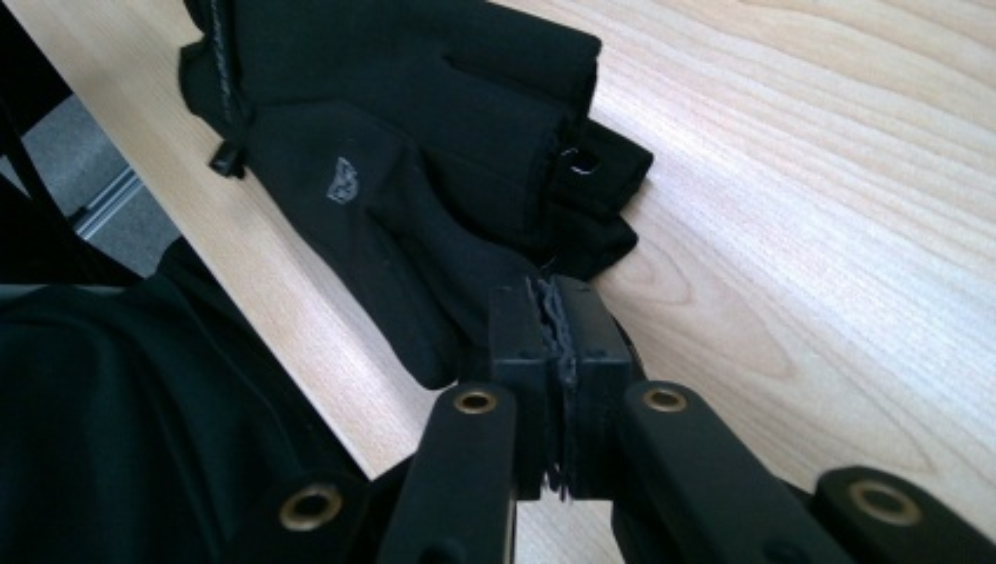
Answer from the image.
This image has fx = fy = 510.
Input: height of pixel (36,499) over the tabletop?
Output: Pixel (36,499) is 1.9 centimetres above the tabletop.
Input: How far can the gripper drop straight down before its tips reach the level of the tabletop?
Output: To bring its tips level with the tabletop, the hand must descend 6.5 centimetres.
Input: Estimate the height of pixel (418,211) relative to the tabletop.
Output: Relative to the tabletop, the height of pixel (418,211) is 3.2 centimetres.
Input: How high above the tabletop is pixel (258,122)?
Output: Relative to the tabletop, the height of pixel (258,122) is 2.8 centimetres.
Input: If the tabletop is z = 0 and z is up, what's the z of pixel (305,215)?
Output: Relative to the tabletop, the height of pixel (305,215) is 2.0 centimetres.
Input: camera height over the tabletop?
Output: The lens's height over the tabletop is 17.1 centimetres.
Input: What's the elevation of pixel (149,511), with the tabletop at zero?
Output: Relative to the tabletop, the height of pixel (149,511) is 0.0 centimetres.
